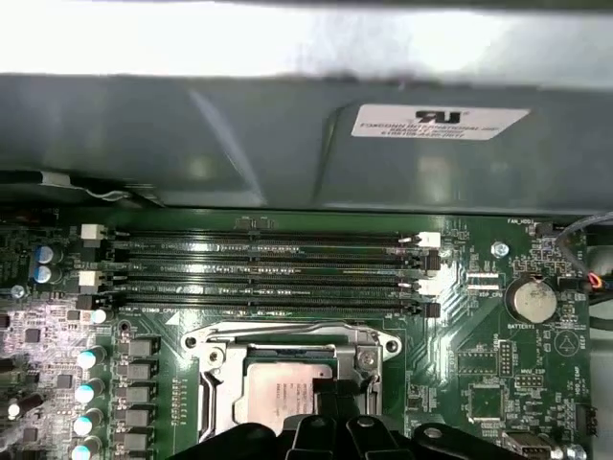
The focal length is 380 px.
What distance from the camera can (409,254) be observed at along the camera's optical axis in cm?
17.5

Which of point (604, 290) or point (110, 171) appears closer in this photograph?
point (110, 171)

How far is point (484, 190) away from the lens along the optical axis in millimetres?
130

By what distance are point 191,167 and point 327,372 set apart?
0.11 metres

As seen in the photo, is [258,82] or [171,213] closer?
[258,82]

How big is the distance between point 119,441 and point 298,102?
18.1cm

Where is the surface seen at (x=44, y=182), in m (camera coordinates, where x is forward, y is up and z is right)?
(0.134, 0.019, -0.094)

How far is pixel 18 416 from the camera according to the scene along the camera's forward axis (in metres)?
0.17

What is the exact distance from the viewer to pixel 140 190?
0.16 metres

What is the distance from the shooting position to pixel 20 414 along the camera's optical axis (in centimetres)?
16.4

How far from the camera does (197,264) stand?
0.18 metres

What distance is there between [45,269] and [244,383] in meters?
0.10

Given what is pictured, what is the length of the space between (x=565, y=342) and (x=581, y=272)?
3.4 centimetres

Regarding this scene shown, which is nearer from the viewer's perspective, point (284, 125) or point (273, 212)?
point (284, 125)

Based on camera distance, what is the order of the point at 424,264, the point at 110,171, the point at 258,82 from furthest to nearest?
the point at 424,264
the point at 110,171
the point at 258,82

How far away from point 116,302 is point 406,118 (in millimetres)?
158

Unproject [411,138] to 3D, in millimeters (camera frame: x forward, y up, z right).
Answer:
(82, 21, 23)

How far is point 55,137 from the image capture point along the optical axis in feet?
0.31

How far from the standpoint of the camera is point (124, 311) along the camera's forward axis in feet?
0.58

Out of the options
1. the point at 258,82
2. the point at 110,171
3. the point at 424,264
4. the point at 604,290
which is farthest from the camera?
the point at 604,290

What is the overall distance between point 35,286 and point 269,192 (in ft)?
0.41

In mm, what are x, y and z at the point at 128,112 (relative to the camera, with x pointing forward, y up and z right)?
(76, 25, -36)

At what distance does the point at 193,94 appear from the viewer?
6.5 cm
